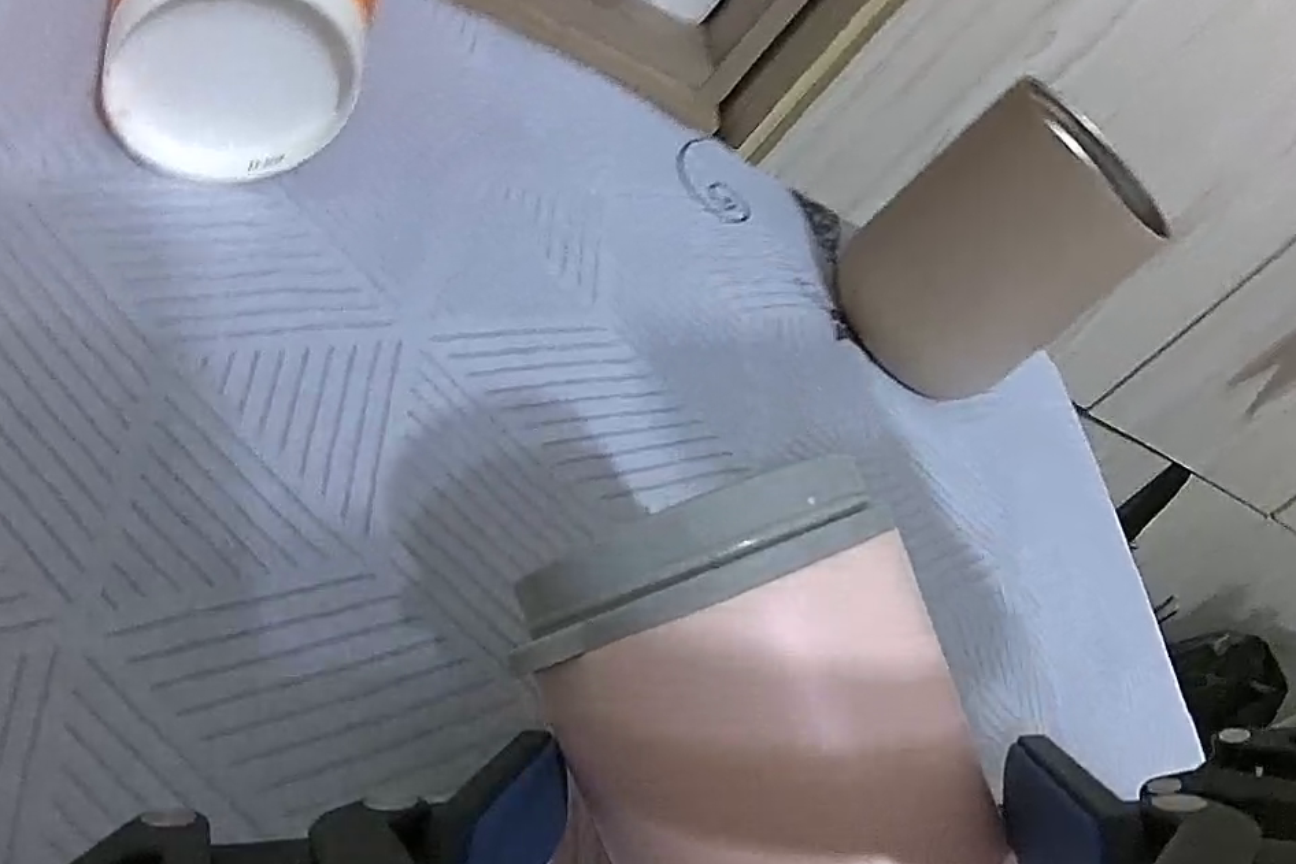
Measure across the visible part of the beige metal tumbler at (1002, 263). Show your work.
Real size ≈ 7.4 cm
Endpoints: (920, 172), (1064, 333)
Size in the image = √((1064 - 920)² + (333 - 172)²) = 216 px
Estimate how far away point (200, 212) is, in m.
0.196
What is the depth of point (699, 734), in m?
0.132
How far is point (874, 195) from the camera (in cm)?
65.1
